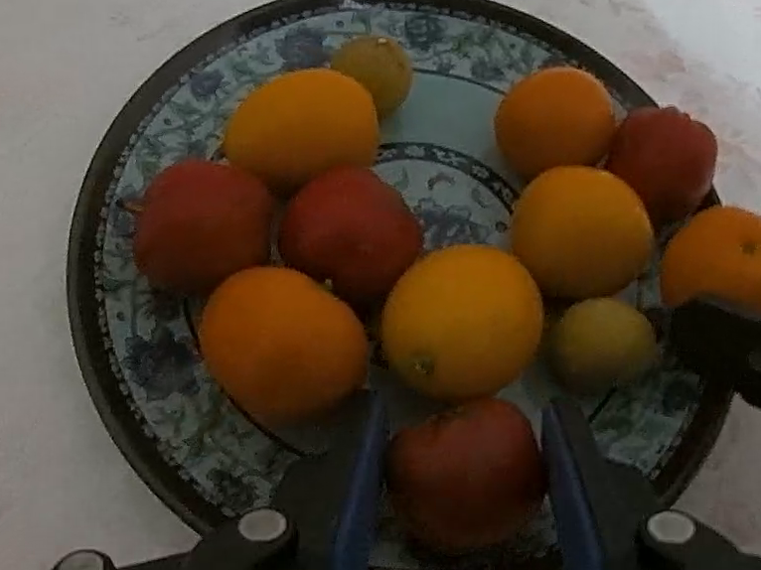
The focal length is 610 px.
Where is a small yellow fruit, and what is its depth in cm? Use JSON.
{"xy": [602, 345], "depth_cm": 13.3}
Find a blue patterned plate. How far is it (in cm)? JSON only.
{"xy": [194, 447], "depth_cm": 11.6}
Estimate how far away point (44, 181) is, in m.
0.147
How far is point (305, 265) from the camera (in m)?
0.126
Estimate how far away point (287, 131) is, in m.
0.135
